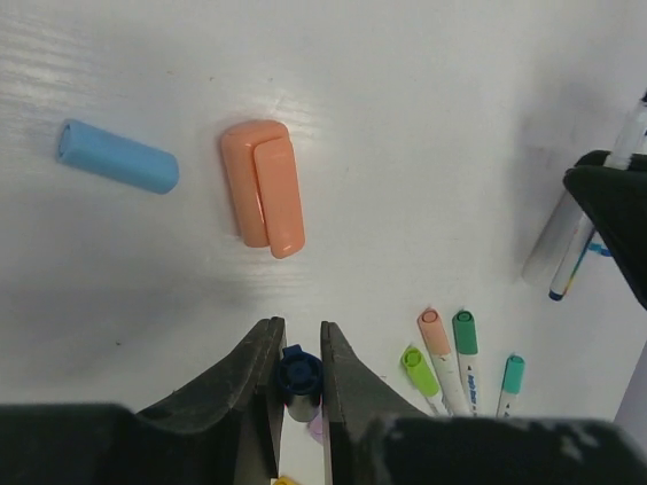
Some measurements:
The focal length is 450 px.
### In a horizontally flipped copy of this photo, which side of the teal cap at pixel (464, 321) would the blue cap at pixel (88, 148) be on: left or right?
right

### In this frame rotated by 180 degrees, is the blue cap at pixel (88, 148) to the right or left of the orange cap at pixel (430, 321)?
right

